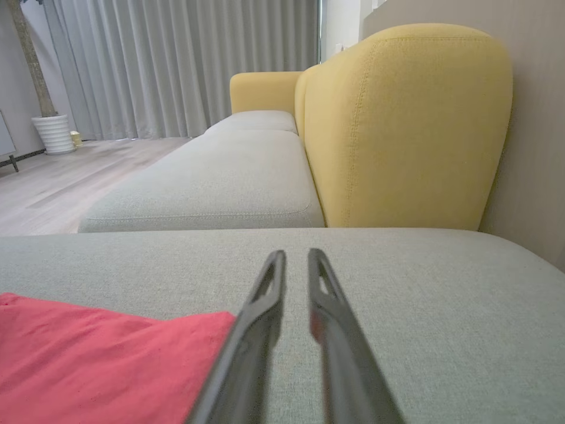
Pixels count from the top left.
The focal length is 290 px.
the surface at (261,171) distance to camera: 81.3 cm
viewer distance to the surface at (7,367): 19.7 cm
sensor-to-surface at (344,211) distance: 60.2 cm
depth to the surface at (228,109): 371.8 cm
